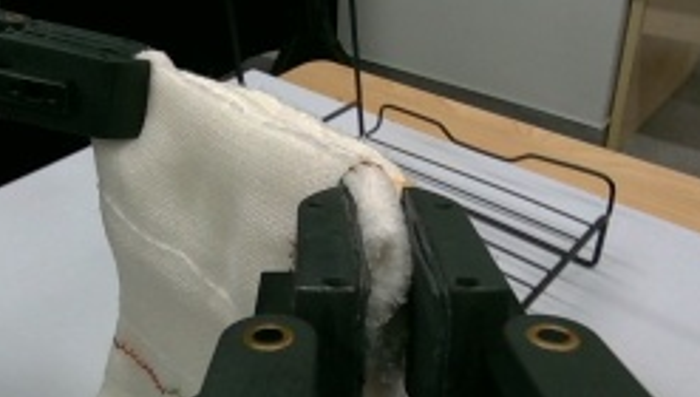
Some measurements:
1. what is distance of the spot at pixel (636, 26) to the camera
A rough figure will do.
around 5 feet
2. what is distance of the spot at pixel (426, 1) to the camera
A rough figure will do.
around 6 feet
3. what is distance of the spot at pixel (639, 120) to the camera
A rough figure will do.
around 5 feet
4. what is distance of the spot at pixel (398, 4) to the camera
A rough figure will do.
around 6 feet
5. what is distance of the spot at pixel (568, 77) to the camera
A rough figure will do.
around 5 feet
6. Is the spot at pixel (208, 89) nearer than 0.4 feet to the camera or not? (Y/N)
N
